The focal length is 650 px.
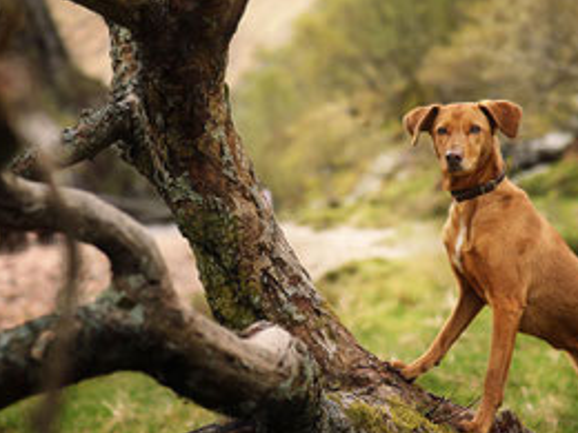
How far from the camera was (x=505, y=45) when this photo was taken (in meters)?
17.7

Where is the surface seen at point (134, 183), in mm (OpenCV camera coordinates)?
(-5473, -1228, 23243)

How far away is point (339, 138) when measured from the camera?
108ft

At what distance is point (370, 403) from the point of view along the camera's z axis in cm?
298

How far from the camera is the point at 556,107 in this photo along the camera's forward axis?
18582mm

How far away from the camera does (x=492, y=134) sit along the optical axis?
373cm

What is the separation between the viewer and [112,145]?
11.0 feet

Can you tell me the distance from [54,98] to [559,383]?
15645mm

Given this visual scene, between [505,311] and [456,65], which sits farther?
[456,65]

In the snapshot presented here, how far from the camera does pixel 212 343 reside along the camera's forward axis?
219 cm

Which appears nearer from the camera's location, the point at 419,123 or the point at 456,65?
the point at 419,123

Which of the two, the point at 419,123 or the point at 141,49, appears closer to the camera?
the point at 141,49

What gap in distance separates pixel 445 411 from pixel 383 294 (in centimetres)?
695

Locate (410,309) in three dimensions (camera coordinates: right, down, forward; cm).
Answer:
(171, 129, 924)

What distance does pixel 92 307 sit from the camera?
2.02m

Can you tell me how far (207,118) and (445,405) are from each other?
73.3 inches

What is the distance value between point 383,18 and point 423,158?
35.9 ft

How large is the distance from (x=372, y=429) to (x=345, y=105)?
111 ft

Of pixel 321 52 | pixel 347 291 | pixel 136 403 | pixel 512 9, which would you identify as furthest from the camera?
pixel 321 52

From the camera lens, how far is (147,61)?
300 cm

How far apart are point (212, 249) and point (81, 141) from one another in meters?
0.81

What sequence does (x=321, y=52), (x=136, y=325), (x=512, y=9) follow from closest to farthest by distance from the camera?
(x=136, y=325), (x=512, y=9), (x=321, y=52)

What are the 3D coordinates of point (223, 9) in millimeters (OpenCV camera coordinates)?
(-286, -911, 2811)
